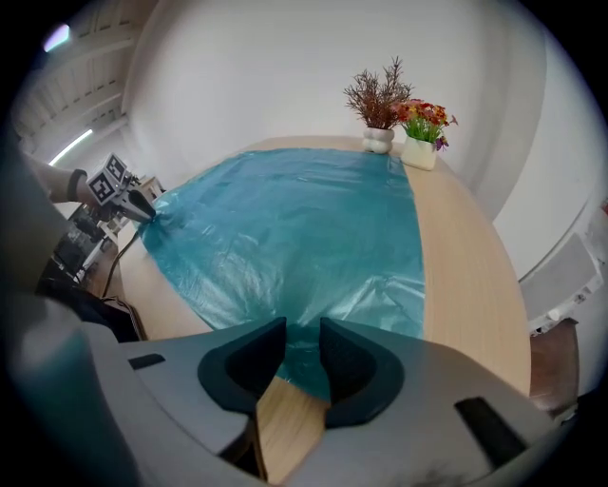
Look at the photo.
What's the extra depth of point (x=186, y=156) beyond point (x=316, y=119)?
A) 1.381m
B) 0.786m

B) 0.786m

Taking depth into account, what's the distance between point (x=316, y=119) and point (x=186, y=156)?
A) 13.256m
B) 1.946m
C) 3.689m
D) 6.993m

B) 1.946m

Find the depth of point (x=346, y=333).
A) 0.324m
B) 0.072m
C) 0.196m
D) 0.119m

B) 0.072m

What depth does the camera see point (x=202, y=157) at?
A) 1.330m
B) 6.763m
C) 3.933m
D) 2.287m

A) 1.330m

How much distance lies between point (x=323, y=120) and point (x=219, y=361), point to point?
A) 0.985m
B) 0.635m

A) 0.985m

